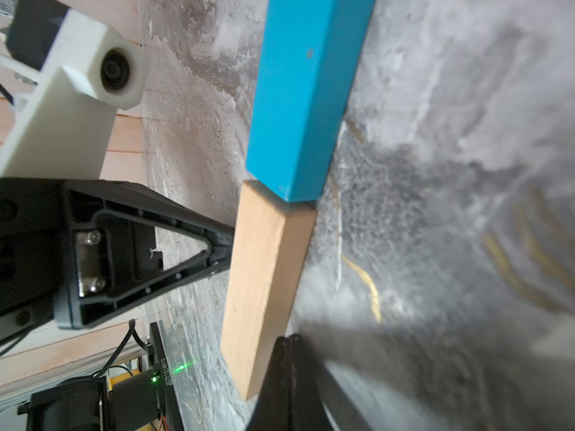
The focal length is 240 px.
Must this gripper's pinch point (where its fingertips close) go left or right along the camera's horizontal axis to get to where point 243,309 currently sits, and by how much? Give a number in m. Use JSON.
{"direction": "left", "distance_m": 0.019}

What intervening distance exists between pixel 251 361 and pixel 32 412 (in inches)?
13.18

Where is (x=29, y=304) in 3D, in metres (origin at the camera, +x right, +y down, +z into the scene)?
(-0.100, 0.032, 0.094)

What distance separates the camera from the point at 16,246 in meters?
0.09

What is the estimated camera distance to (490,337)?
4.4 centimetres

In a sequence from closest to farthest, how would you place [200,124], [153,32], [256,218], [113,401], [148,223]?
[256,218]
[148,223]
[200,124]
[153,32]
[113,401]

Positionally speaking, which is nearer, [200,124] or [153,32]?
[200,124]

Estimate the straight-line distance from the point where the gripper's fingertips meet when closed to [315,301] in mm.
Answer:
26

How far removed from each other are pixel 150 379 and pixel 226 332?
0.32m

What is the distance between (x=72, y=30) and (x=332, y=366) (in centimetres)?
15.3

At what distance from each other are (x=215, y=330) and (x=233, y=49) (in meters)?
0.17

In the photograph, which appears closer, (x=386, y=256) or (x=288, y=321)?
(x=386, y=256)

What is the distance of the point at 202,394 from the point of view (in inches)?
9.08

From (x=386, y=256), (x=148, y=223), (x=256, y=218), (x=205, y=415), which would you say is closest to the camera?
(x=386, y=256)

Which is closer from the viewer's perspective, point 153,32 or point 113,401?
point 153,32

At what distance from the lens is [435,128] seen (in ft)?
0.16

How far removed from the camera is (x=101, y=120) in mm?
120

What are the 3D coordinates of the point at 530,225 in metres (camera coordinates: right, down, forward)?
(0.039, 0.001, 0.039)

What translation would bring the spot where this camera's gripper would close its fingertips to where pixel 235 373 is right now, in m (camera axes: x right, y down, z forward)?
(-0.025, 0.017, 0.014)

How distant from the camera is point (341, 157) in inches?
2.71

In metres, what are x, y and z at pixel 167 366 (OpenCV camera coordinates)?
(-0.177, 0.207, 0.360)

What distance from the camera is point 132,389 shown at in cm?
31.9

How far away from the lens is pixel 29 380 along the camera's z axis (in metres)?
0.55

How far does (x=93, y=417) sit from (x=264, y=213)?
0.36m

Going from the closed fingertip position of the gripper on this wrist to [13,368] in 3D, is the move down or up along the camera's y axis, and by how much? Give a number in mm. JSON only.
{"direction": "down", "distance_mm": 260}

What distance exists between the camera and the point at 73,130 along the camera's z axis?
0.360 feet
